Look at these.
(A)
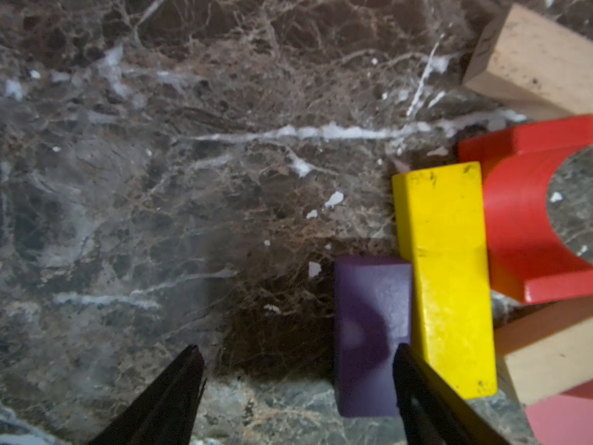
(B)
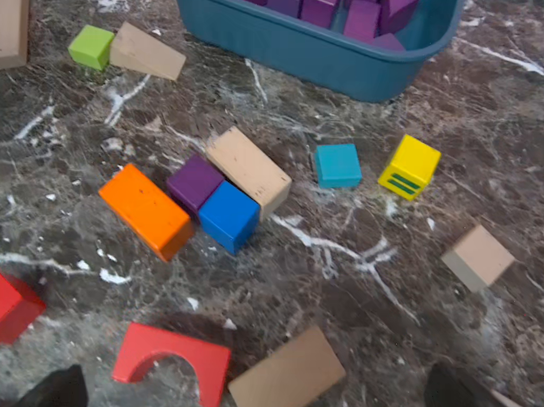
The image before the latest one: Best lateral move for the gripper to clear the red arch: left.
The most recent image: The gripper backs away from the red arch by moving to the right.
